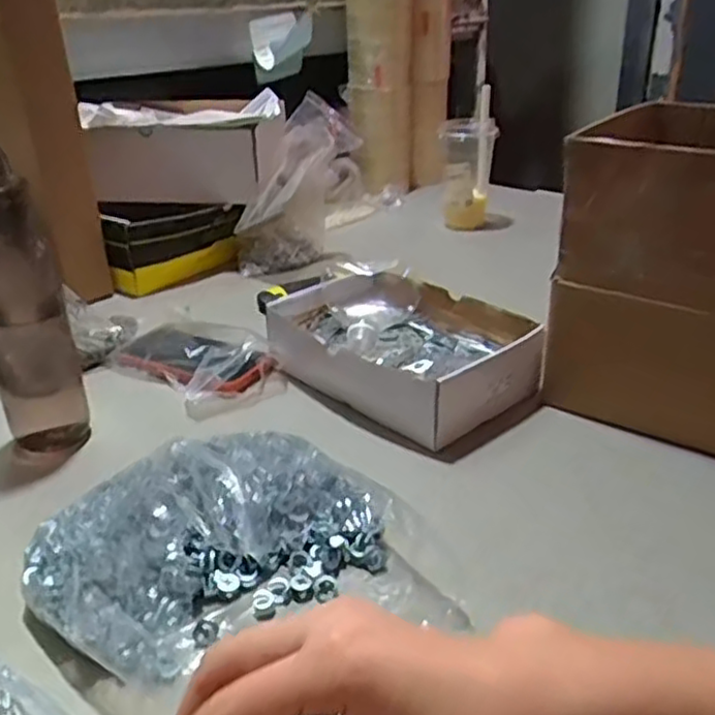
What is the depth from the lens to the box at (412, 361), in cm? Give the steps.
Opposite edges: (268, 303), (531, 395)
Real size across the line of sight ≈ 27.8 cm
Apparent size = √((531 - 268)² + (395 - 303)²) = 279 px
Focal length ≈ 730 px
Depth = focal length × real size / apparent size = 730 × 27.8 / 279 = 72.7 cm
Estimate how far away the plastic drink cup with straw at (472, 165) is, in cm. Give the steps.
Opposite edges: (479, 91), (485, 221)
Real size across the line of sight ≈ 21.9 cm
Apparent size = √((485 - 479)² + (221 - 91)²) = 130 px
Depth = focal length × real size / apparent size = 730 × 21.9 / 130 = 123.0 cm
